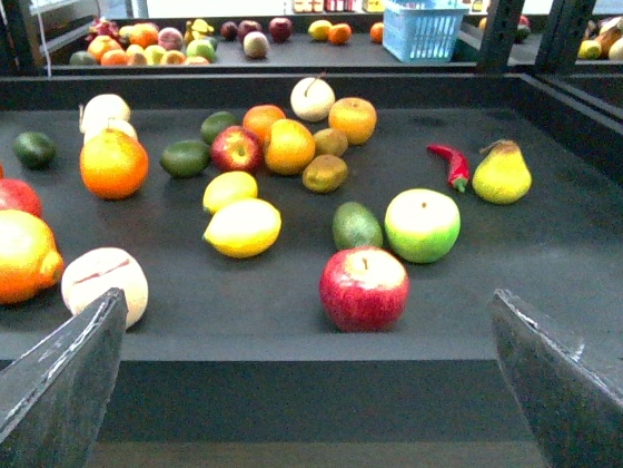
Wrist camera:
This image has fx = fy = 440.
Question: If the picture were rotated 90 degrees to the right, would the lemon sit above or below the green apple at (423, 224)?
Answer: Above.

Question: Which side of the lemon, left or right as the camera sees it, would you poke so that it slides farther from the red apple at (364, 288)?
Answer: Right.

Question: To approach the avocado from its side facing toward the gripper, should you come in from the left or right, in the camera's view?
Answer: Left.

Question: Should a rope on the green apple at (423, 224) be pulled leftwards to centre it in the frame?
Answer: Yes.

